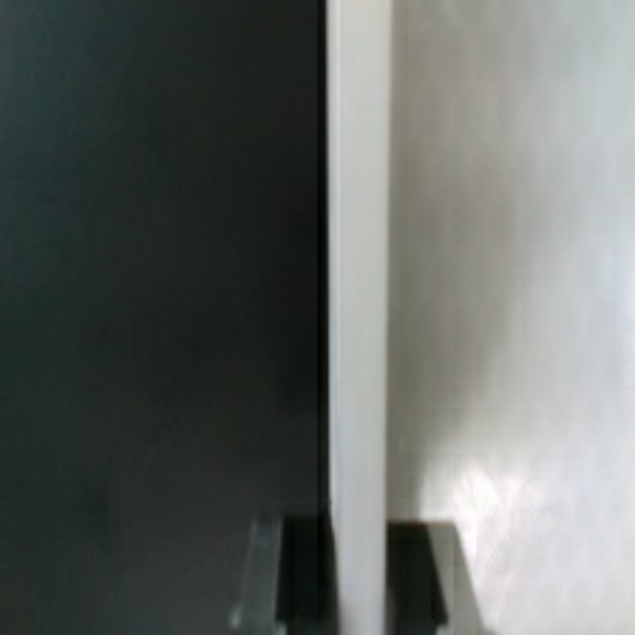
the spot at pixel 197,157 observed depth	91 millimeters.
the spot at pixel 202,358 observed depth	96 millimeters.
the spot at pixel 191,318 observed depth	95 millimeters.
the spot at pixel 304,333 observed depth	95 millimeters.
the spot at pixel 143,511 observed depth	101 millimeters.
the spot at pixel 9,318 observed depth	96 millimeters.
